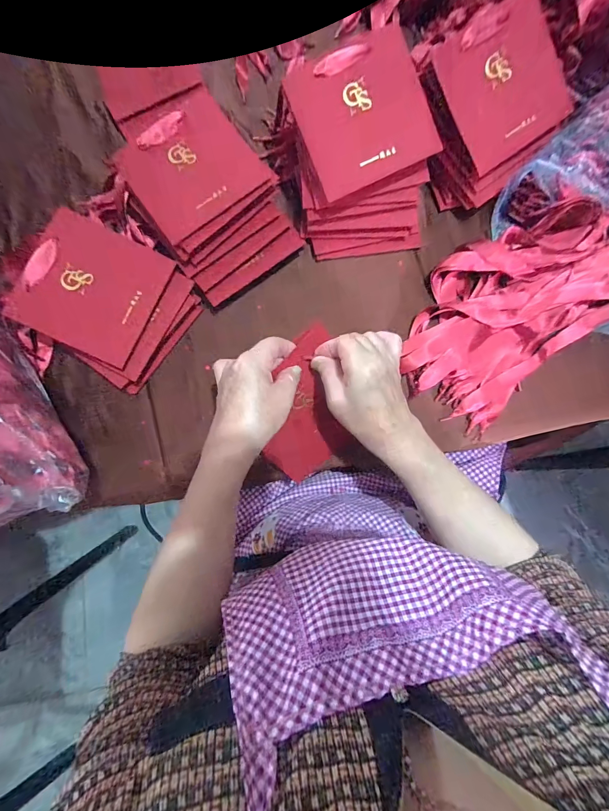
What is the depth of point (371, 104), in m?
0.40
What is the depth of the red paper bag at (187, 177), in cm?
42.5
